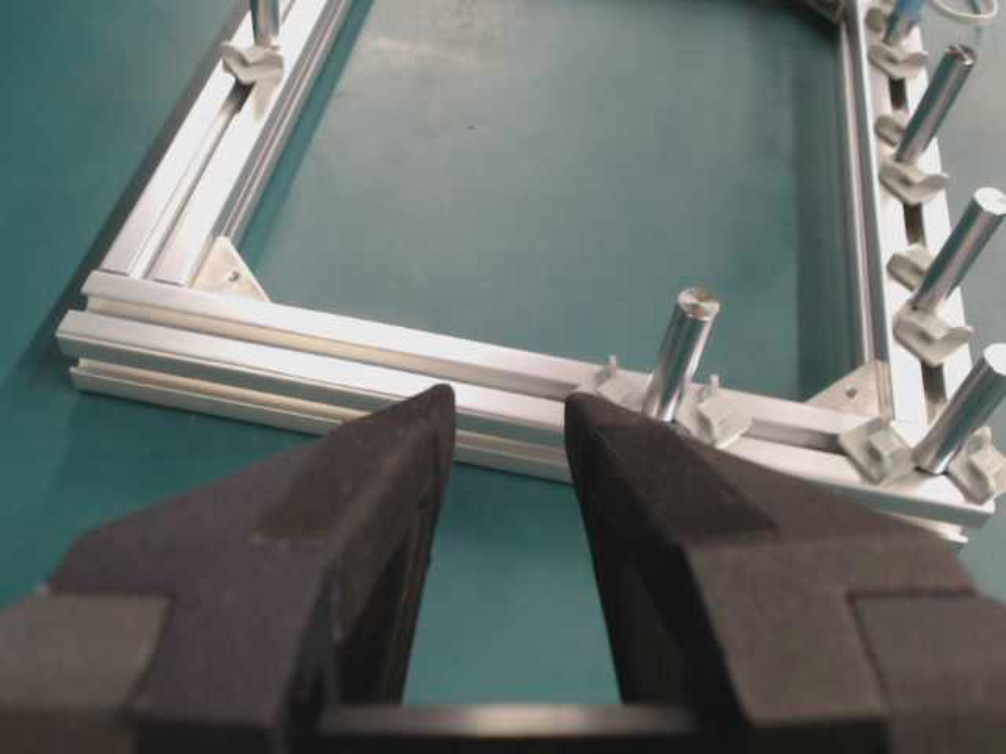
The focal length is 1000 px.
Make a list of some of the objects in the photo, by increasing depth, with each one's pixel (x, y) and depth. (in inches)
1. silver metal rod: [984, 387], 11.2 in
2. silver metal rod: [689, 327], 11.5 in
3. white plastic clip: [978, 467], 12.5 in
4. white plastic clip: [877, 451], 12.6 in
5. silver metal rod: [986, 211], 12.6 in
6. white plastic clip: [706, 412], 12.9 in
7. silver aluminum frame: [150, 329], 13.0 in
8. white plastic clip: [610, 382], 13.0 in
9. white plastic clip: [925, 333], 13.8 in
10. silver metal rod: [958, 62], 14.4 in
11. white plastic clip: [910, 266], 14.5 in
12. white plastic clip: [910, 184], 15.6 in
13. white plastic clip: [252, 65], 16.0 in

